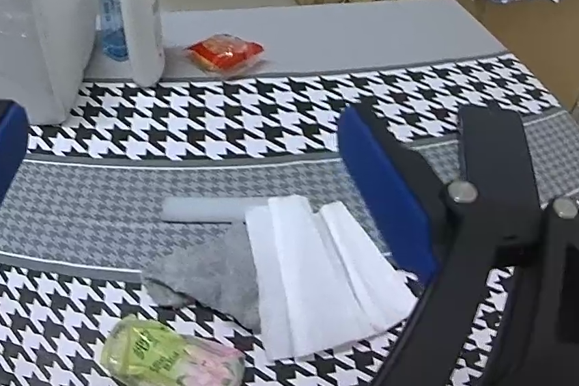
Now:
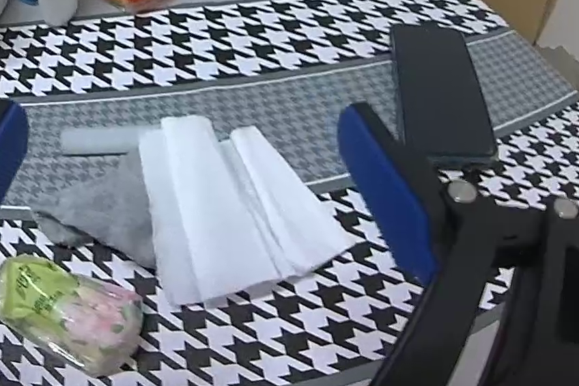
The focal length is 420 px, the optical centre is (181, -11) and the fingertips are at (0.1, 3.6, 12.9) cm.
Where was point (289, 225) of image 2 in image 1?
[370, 292]
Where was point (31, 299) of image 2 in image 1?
[150, 360]
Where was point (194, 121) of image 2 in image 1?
[296, 200]
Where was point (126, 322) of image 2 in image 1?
[233, 376]
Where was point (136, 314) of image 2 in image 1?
[240, 369]
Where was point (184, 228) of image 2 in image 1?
[286, 296]
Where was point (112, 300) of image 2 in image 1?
[217, 356]
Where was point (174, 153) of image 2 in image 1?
[278, 229]
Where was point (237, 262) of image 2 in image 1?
[330, 325]
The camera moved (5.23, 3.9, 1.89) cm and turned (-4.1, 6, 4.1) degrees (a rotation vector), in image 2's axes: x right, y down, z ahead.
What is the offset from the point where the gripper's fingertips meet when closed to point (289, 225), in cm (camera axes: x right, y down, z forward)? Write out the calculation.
Match in image 1: (370, 292)
Lens distortion: too large to triangulate
Estimated depth ≈ 20.1 cm
Right of the camera ≈ 6.0 cm
Down from the camera ≈ 13.1 cm
Offset = (right, down, depth) - fingertips = (6.0, 13.1, 20.1) - (0.1, 3.6, 12.9) = (5.9, 9.5, 7.2) cm
Would the fingertips close on that exact spot? no
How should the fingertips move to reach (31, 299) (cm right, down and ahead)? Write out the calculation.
Match in image 1: (150, 360)
Lens distortion: too large to triangulate
Estimated depth ≈ 15.2 cm
Right of the camera ≈ -7.3 cm
Down from the camera ≈ 15.0 cm
Offset = (right, down, depth) - fingertips = (-7.3, 15.0, 15.2) - (0.1, 3.6, 12.9) = (-7.4, 11.4, 2.3) cm
Would the fingertips close on that exact spot? no
